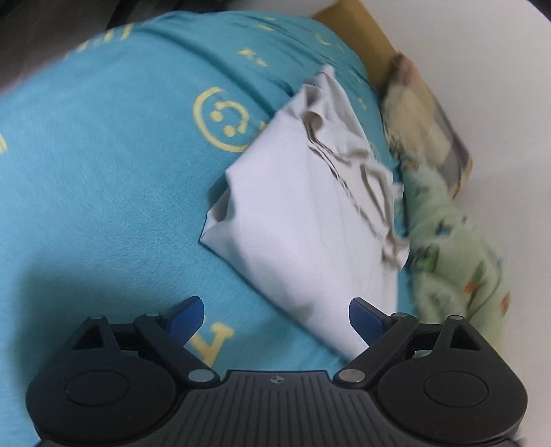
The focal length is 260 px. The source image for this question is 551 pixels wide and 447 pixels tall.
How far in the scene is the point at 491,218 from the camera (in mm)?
897

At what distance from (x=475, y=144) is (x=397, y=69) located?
612 mm

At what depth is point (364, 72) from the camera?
30.78 inches

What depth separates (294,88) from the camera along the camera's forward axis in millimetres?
319

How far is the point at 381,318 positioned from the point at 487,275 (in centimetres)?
60.0

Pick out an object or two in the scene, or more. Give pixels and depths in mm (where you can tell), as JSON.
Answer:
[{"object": "green fleece blanket", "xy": [455, 248], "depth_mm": 514}, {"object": "plaid pillow", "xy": [424, 127], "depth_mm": 788}, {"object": "teal bedsheet", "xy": [103, 172], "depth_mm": 132}, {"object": "white garment", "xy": [303, 213]}, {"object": "tan headboard", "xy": [358, 38], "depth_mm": 725}]

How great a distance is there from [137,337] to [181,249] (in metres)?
0.087

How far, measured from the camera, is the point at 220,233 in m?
0.165

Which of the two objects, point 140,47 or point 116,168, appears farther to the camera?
point 140,47

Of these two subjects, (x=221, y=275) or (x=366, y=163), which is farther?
(x=366, y=163)

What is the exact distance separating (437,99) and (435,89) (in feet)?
0.401

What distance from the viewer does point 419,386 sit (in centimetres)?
5.0

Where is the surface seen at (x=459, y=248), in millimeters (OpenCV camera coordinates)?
(439, 23, 512)

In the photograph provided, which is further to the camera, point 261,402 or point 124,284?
point 124,284

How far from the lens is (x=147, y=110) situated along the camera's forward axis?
6.38 inches

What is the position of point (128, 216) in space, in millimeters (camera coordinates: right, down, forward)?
(-93, -14, 141)

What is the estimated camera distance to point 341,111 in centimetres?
35.6

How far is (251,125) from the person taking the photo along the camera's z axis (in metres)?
0.241
